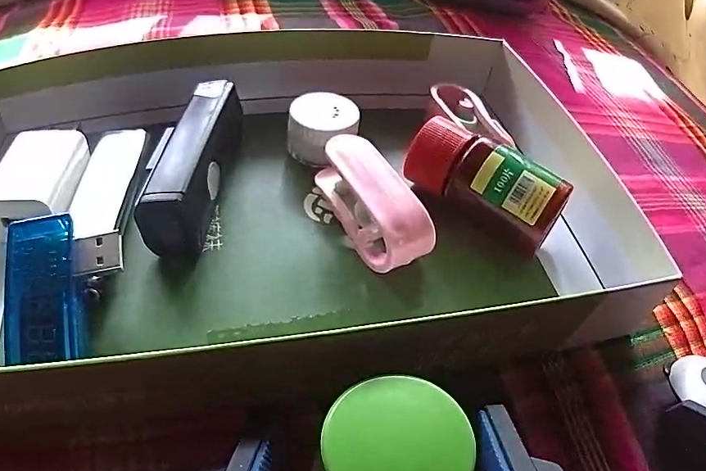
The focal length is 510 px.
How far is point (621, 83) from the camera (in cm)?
31.3
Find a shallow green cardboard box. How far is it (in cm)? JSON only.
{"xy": [230, 364], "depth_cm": 10.7}
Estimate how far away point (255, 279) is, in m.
0.156
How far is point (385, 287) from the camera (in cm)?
16.3
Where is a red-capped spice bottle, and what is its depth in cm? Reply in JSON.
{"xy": [488, 183], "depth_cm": 16.2}
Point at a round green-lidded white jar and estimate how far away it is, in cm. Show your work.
Location: (398, 458)
Edges: (319, 445), (477, 450)
Span in pixels = sqrt((477 - 319)^2 + (450 - 445)^2) = 158 px
True span: about 3.4 cm
Depth = focal length * true span / span in pixels = 510 * 3.4 / 158 = 11.0 cm
